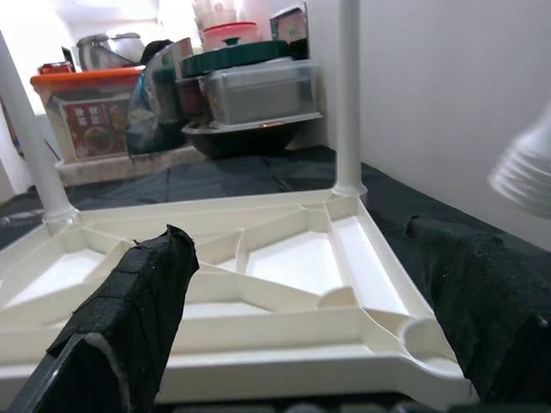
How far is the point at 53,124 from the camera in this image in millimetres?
1143

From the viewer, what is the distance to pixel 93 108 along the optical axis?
3.760ft

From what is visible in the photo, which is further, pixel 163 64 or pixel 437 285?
pixel 163 64

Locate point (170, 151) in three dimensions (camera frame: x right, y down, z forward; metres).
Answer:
(-0.378, -0.199, 1.229)

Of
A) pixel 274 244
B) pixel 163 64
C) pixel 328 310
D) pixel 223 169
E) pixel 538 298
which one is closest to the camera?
pixel 538 298

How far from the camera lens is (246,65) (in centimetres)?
91.0

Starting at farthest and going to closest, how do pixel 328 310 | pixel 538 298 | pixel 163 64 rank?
pixel 163 64
pixel 328 310
pixel 538 298

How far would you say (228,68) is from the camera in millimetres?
910

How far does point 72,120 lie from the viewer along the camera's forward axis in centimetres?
114.5

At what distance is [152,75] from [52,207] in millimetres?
782

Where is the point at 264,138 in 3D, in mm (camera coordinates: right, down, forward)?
(-35, -188, 937)

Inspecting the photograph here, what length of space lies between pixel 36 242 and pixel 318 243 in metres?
0.392

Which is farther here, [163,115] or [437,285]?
[163,115]

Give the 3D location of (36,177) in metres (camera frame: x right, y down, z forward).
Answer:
(-0.347, -0.045, 0.500)

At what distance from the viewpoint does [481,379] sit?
7.3 centimetres

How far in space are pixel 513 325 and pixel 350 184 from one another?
17.60 inches

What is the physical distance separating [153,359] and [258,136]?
0.883 metres

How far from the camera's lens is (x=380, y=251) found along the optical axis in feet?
1.248

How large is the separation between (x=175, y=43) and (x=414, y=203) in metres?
1.012

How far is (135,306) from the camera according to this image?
2.69 inches

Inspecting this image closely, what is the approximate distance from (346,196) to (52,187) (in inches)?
16.90

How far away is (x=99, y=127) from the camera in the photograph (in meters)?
1.174
